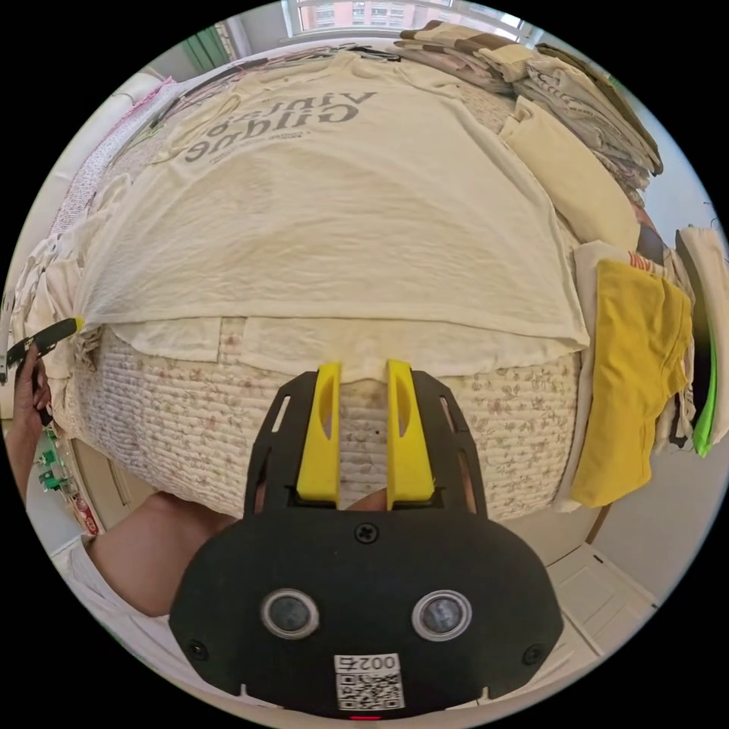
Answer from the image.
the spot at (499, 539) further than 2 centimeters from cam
yes
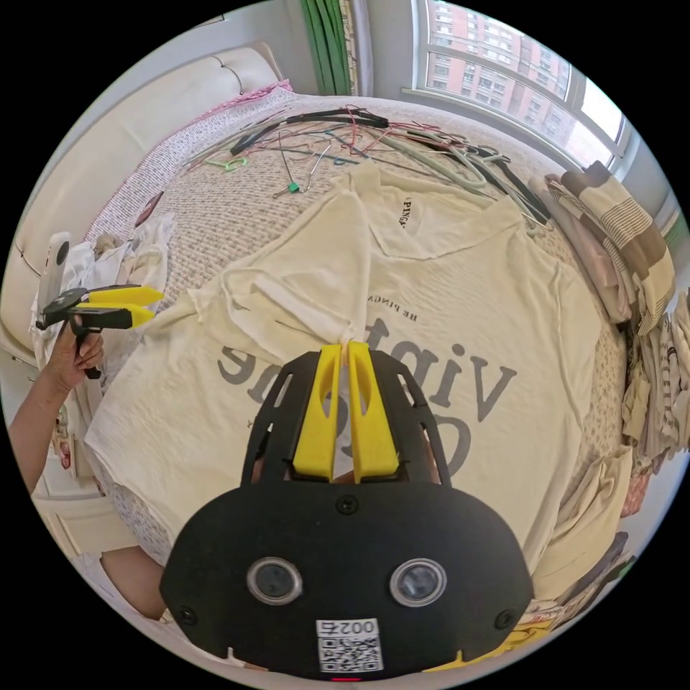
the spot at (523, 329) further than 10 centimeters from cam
yes
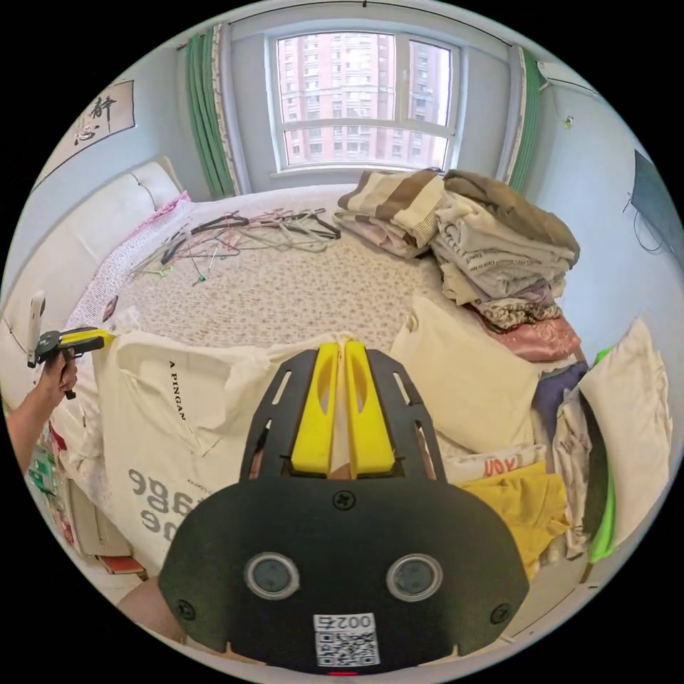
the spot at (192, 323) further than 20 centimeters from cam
yes
